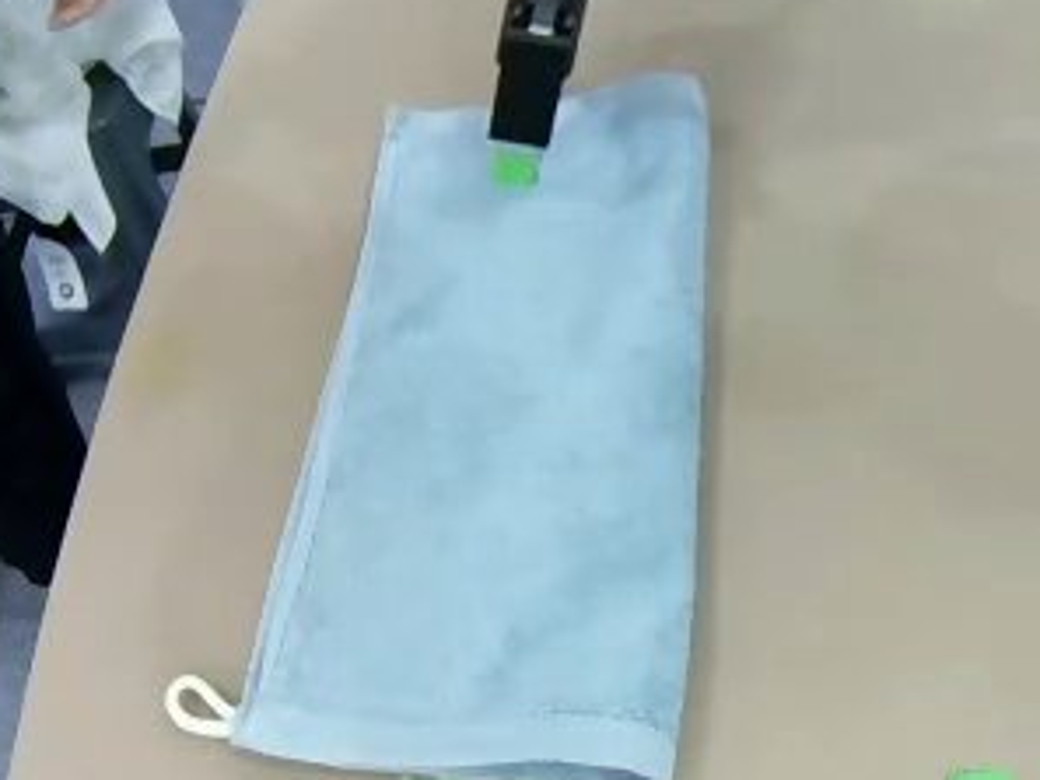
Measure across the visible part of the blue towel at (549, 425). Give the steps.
Real span ≈ 16.5 cm
Endpoints: (325, 403), (698, 441)
Span in the image = √((698 − 325)² + (441 − 403)²) = 375 px
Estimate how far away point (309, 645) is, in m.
0.483
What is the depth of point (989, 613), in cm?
49.5
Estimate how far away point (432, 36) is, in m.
0.670
